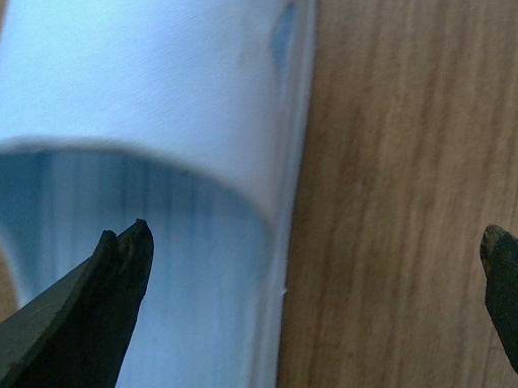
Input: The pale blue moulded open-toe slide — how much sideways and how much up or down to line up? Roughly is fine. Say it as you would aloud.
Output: Left by thirty-four millimetres / up by forty millimetres
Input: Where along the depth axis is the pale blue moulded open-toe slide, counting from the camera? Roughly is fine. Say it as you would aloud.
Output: Seventy-nine millimetres
